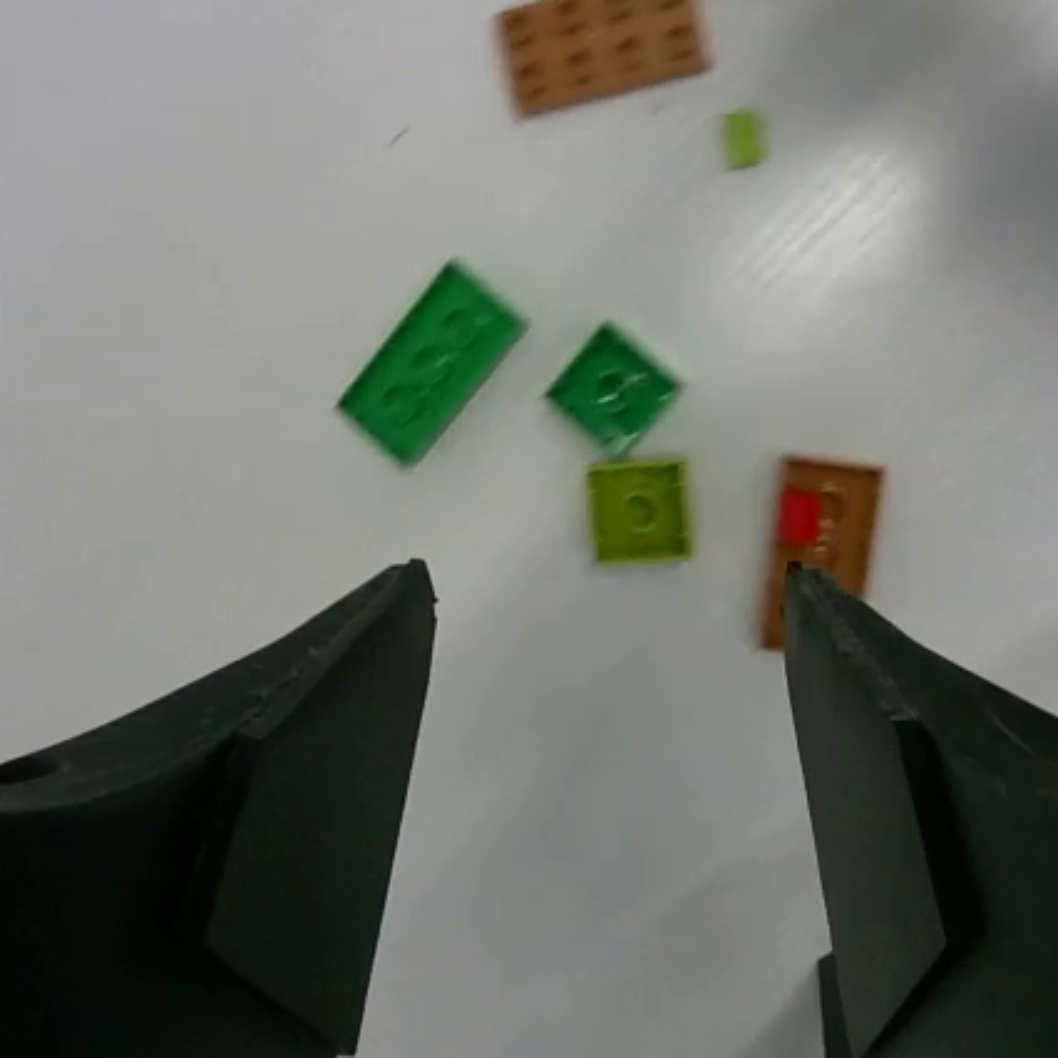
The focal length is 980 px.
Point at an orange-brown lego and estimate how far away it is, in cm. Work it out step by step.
Location: (629, 33)
Endpoints: (506, 65), (693, 16)
Apparent size = √((693 − 506)² + (65 − 16)²) = 193 px
Actual size ≈ 6.1 cm
Distance = focal length × actual size ÷ apparent size = 980 × 6.1 ÷ 193 = 31.0 cm
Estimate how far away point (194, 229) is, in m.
0.335
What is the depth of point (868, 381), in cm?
31.2
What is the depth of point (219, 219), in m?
0.333
